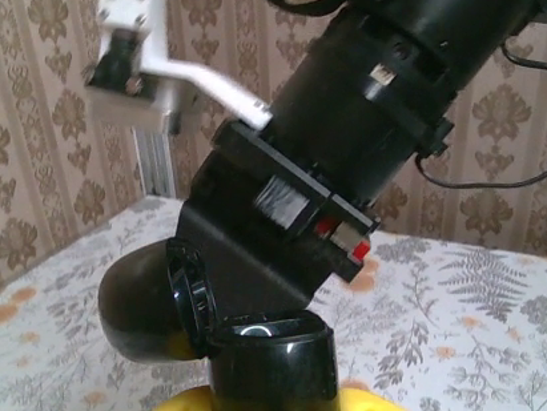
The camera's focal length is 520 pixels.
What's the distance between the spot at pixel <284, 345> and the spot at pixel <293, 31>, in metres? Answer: 0.704 meters.
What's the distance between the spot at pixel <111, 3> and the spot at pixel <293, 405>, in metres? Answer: 0.165 meters.
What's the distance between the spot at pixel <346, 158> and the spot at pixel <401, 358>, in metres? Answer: 0.352 meters.
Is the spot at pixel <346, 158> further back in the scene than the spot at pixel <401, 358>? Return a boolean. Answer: False
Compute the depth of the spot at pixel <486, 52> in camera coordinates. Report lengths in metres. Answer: 0.188 meters.
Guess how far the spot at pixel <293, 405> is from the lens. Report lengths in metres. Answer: 0.071 meters.
